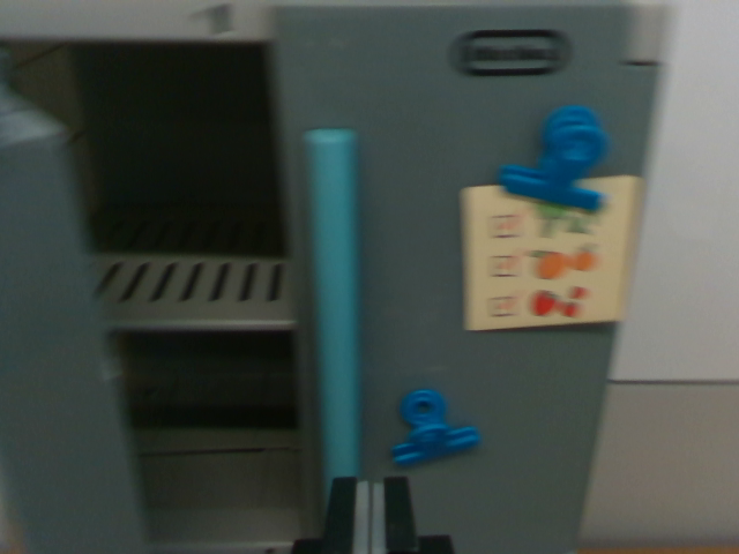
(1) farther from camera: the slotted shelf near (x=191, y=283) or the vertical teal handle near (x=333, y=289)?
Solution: Probably the slotted shelf.
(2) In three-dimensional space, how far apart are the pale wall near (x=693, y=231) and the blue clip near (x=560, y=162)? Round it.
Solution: 37 cm
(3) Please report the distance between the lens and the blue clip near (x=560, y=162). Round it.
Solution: Looks like 32 cm.
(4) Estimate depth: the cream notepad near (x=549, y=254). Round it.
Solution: 35 cm or so.
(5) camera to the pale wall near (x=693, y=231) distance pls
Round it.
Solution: Depth: 63 cm.
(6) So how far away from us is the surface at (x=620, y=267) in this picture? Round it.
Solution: It's about 36 cm away.
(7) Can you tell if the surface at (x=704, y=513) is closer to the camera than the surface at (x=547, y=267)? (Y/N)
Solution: N
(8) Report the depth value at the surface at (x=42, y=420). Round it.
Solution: Somewhere near 25 cm.
